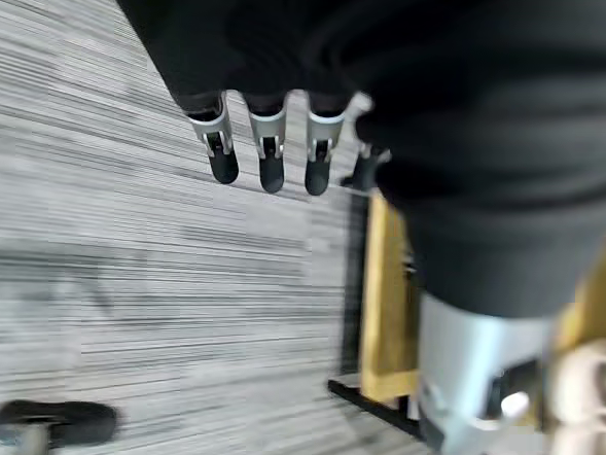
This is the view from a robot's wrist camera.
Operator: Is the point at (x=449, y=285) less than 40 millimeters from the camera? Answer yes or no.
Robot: No
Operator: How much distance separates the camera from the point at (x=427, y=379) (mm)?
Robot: 82
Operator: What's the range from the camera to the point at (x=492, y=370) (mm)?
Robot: 69
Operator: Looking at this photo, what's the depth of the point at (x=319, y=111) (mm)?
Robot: 123
